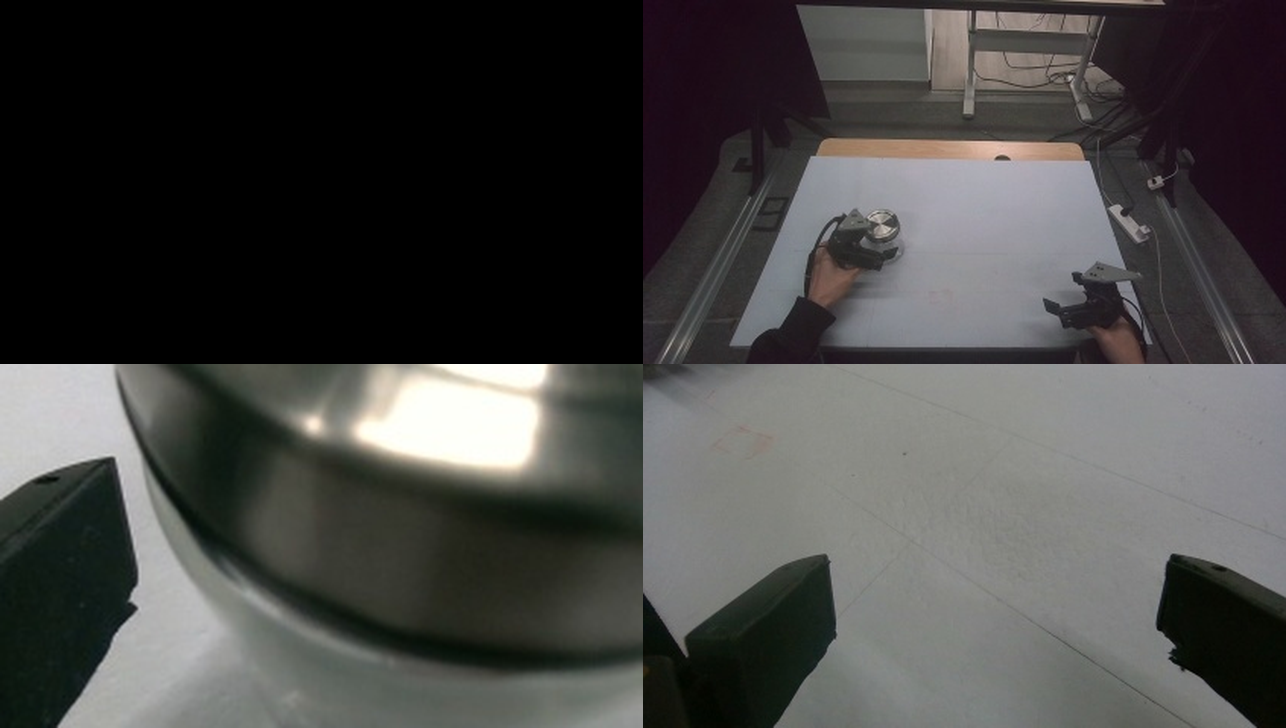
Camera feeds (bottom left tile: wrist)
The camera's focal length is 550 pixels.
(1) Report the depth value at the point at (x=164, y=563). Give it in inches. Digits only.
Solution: 5.3
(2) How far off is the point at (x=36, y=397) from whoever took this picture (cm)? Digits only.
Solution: 17.1
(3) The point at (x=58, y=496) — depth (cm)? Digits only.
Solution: 7.1
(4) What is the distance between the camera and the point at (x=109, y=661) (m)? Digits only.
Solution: 0.132
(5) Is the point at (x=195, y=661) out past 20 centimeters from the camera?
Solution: No
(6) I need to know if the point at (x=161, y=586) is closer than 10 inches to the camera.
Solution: Yes
